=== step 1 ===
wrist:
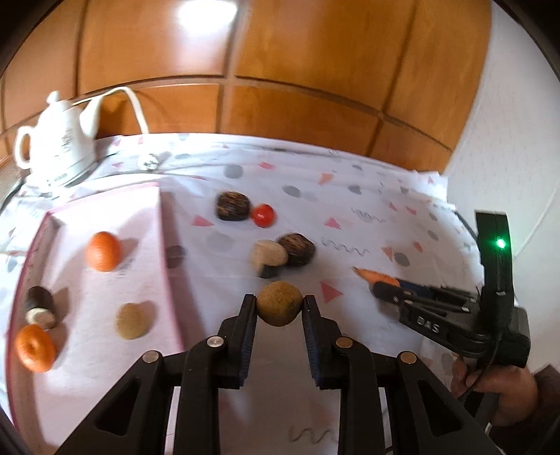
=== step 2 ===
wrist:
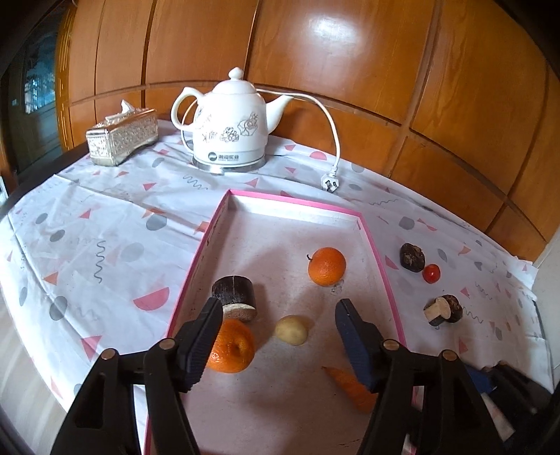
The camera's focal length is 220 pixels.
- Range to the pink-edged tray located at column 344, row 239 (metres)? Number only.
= 0.275
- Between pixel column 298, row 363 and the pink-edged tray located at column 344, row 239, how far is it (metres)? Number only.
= 0.175
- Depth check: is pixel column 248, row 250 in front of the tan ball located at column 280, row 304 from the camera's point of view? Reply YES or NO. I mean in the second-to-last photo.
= NO.
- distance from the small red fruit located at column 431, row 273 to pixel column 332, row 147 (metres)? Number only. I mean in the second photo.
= 0.344
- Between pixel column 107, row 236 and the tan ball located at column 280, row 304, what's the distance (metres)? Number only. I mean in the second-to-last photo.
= 0.166
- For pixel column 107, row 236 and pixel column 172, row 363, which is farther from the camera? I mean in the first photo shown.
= pixel column 107, row 236
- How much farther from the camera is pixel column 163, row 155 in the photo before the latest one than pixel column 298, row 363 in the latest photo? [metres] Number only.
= 0.202
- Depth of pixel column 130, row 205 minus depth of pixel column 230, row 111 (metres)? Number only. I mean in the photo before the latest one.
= -0.156
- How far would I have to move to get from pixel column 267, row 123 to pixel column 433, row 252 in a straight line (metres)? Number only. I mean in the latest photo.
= 0.379
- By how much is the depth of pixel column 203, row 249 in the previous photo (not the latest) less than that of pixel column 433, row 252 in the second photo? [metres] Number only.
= 0.093
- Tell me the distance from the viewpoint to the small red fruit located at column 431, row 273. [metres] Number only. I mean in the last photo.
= 0.249
